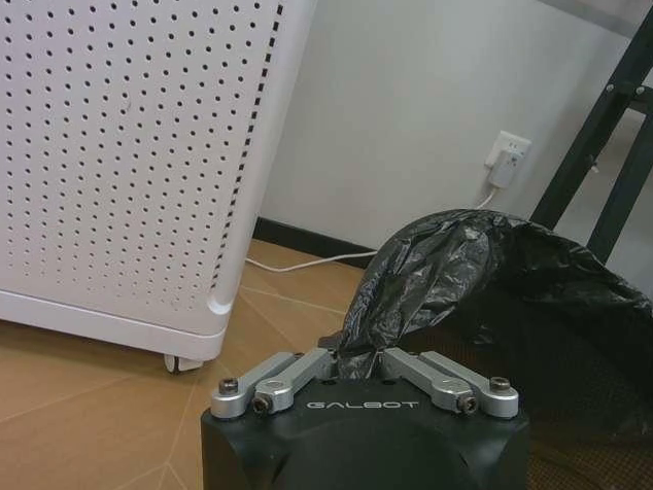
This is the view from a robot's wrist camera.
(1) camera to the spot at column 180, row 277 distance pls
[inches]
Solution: I'd say 18.7 in.
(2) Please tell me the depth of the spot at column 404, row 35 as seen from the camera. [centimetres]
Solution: 84.5 cm or so.
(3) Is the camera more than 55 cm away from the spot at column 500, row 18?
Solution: Yep
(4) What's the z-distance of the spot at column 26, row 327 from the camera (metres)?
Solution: About 0.559 m.
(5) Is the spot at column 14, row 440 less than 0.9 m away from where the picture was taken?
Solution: Yep
